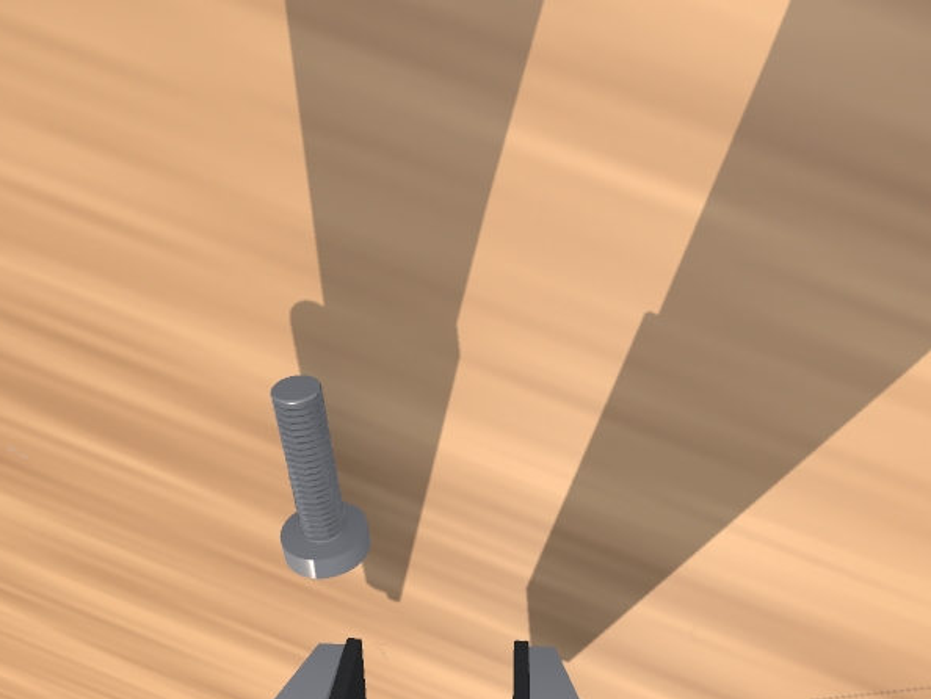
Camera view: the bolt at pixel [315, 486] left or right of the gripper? left
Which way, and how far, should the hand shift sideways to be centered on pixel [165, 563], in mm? 46 left
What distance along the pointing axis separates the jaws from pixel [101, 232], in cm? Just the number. 0.7
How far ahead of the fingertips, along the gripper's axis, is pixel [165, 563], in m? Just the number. 0.021
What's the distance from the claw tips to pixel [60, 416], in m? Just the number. 0.067
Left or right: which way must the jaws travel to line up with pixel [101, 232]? left
